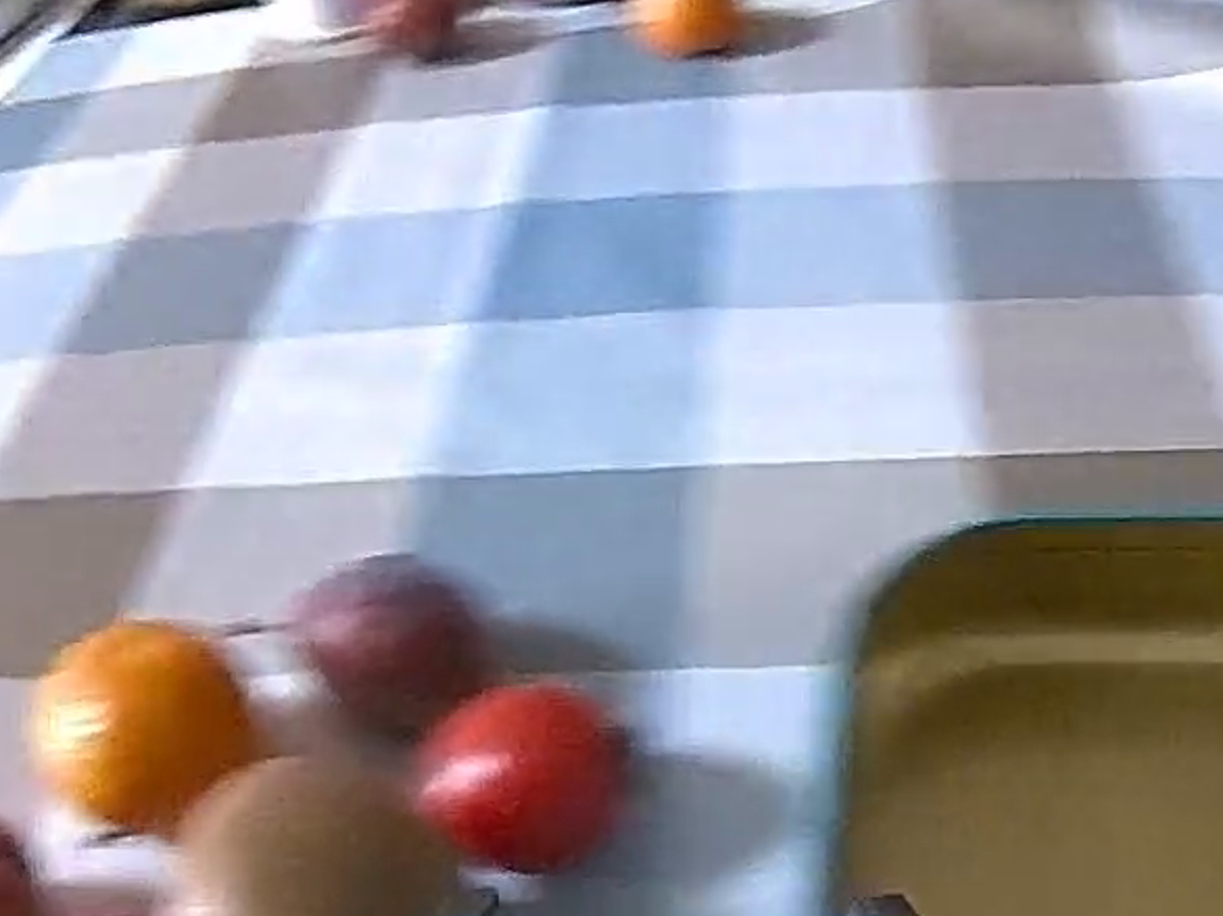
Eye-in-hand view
Measured across, the small red tomato seen at <526, 764> comes to 3.7 cm.
The estimated depth of the small red tomato seen at <526, 764> from the camera is 26.3 cm.
